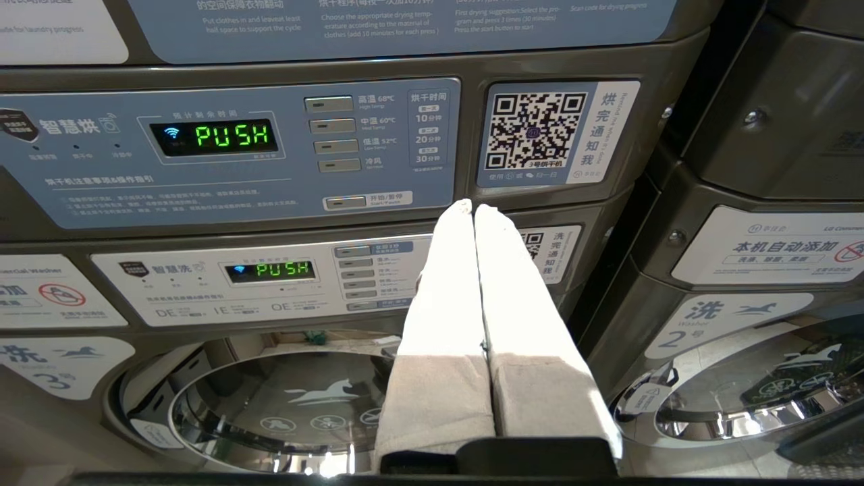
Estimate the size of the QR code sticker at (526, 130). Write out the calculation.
True span ~ 6.2 cm
Endpoints: (489, 130), (576, 130)
Span in pixels = 576 - 489 = 87 px
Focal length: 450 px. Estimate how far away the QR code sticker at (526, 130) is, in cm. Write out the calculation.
Distance = focal length * true span / span in pixels = 450 * 6.2 / 87 = 32.1 cm
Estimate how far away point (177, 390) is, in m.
0.564
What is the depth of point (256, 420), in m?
0.669
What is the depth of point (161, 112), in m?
0.257
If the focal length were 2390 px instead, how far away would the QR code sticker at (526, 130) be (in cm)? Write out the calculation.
Distance = focal length * true span / span in pixels = 2390 * 6.2 / 87 = 170.3 cm
